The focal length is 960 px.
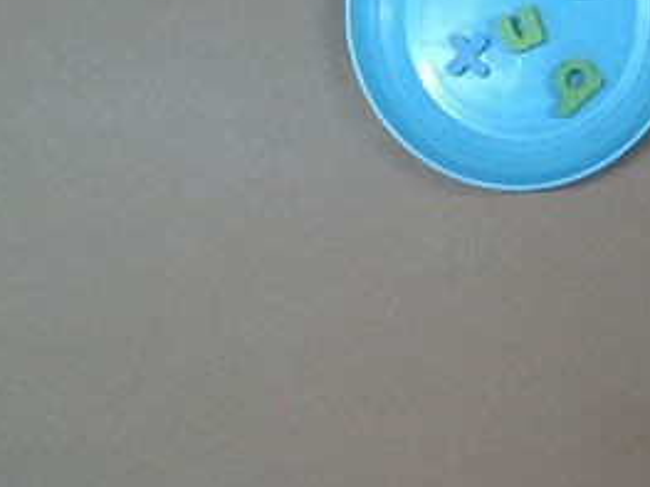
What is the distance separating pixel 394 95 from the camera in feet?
1.911

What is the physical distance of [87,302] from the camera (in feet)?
2.161

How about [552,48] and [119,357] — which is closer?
[552,48]

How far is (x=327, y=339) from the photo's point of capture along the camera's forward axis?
0.621m

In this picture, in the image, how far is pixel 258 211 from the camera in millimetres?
625

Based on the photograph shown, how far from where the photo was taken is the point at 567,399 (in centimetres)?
58.6

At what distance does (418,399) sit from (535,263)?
0.377 ft

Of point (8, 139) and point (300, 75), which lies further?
point (8, 139)

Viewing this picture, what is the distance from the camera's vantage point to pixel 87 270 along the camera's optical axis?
65.7 cm

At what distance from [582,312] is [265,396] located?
212 mm

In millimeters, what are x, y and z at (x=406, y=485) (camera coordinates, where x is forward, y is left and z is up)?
(617, -52, -158)

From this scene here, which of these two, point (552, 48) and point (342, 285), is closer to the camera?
point (552, 48)

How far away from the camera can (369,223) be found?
608 millimetres

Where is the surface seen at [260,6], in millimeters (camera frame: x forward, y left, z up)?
(614, 36, 142)

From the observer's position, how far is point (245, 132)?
62.3cm

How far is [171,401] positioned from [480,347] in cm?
20.7

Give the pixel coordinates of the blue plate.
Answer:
[428,114]

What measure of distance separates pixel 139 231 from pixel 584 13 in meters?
0.308
